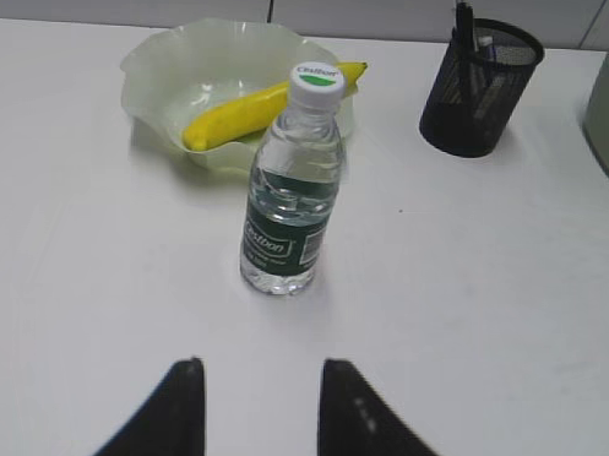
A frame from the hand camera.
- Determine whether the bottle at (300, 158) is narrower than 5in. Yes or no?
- Yes
